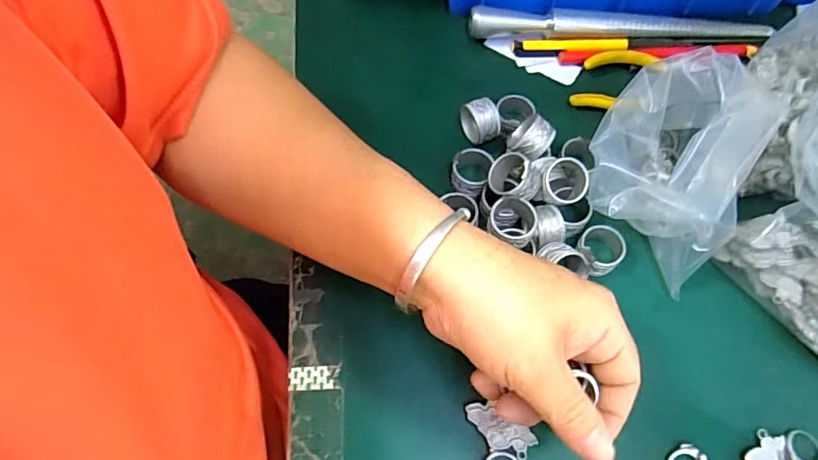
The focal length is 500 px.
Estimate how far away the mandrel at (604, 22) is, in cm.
38.1
